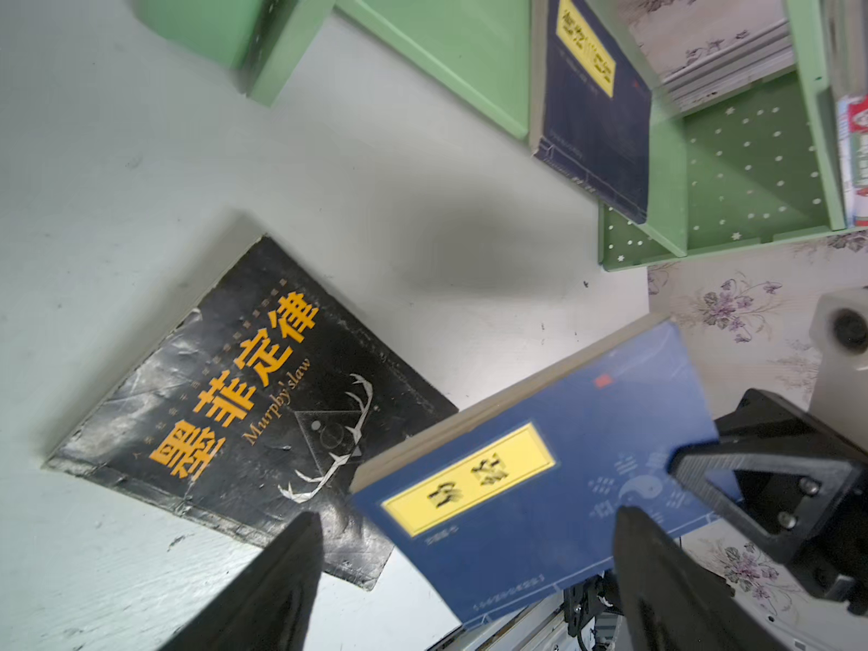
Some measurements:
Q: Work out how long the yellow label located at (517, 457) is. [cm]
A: 9.3 centimeters
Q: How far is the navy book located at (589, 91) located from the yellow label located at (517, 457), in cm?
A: 27.9 centimeters
